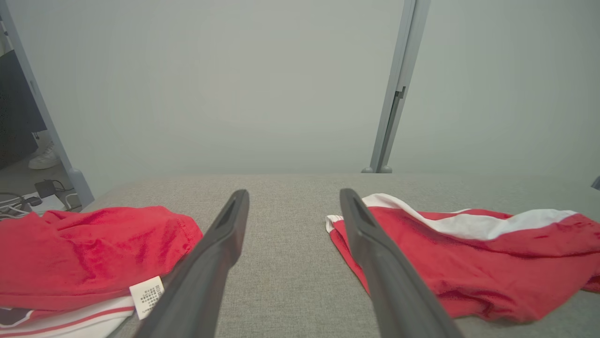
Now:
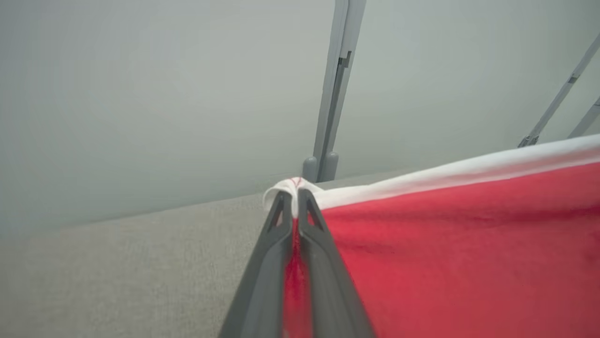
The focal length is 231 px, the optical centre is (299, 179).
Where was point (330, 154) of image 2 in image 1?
[384, 167]
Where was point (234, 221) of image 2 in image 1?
[313, 178]
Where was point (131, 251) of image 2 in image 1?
[259, 182]
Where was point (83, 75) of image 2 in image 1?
[232, 97]
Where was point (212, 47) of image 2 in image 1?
[307, 83]
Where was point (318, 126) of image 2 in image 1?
[375, 143]
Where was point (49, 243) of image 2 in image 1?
[215, 175]
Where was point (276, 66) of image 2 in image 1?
[348, 96]
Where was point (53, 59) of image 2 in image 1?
[219, 87]
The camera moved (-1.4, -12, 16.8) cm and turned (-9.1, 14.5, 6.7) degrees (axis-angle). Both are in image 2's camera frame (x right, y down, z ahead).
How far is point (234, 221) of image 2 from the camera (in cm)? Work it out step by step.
In image 1: (313, 178)
Lens distortion: small
Corrected for the turn = (313, 178) rotated by (9.1, -14.5, -6.7) degrees = (251, 142)
Shift in y = 142 - 221 = -79 px
Pixels from centre = 142 - 179 = -37 px
Depth = (focal length * move down - pixels from centre * move ahead) / shift = (231 * (-12) - (-37) * 16.8) / (-79) = (-2772 - (-621.6)) / (-79) = -2150.4 / (-79) = 27.2 cm
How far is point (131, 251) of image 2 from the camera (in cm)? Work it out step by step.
In image 1: (259, 182)
Lens distortion: small
Corrected for the turn = (259, 182) rotated by (9.1, -14.5, -6.7) degrees = (192, 152)
Shift in y = 152 - 251 = -99 px
Pixels from centre = 152 - 179 = -27 px
Depth = (focal length * move down - pixels from centre * move ahead) / shift = (231 * (-12) - (-27) * 16.8) / (-99) = (-2772 - (-453.6)) / (-99) = -2318.4 / (-99) = 23.4 cm
